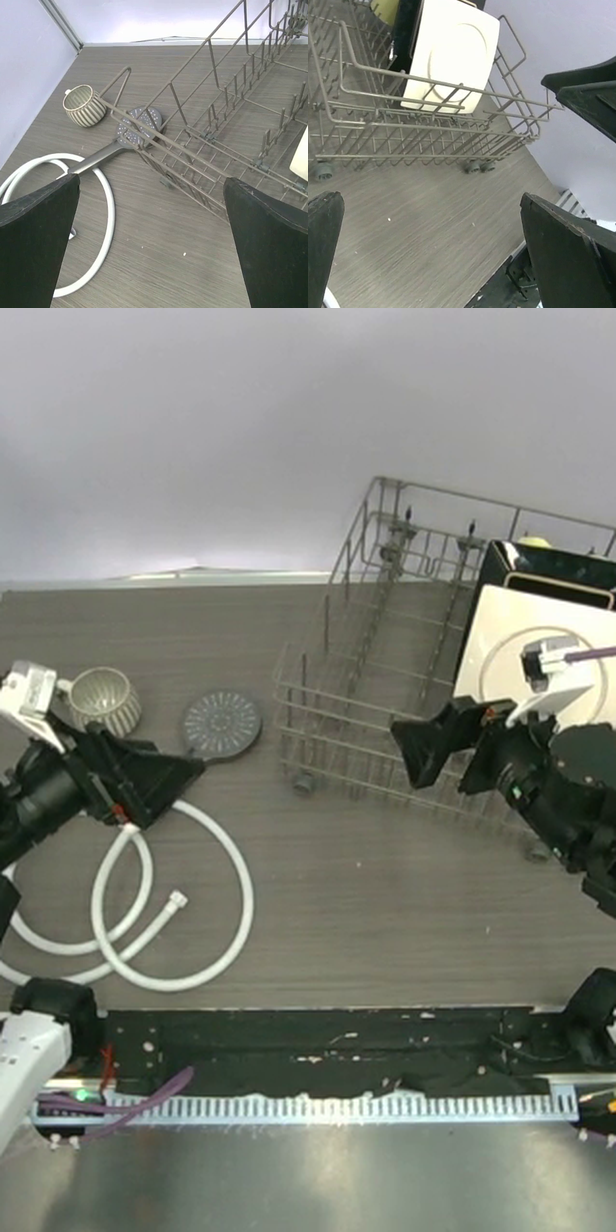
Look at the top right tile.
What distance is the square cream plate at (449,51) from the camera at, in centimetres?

Depth: 58.8 centimetres.

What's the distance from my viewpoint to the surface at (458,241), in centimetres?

About 56.5 centimetres from the camera.

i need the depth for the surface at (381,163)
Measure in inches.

About 21.1 inches.

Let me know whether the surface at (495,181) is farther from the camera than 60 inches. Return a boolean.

false

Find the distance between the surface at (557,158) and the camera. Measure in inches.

Close to 34.8 inches.

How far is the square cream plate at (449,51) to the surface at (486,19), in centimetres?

~11.3 centimetres

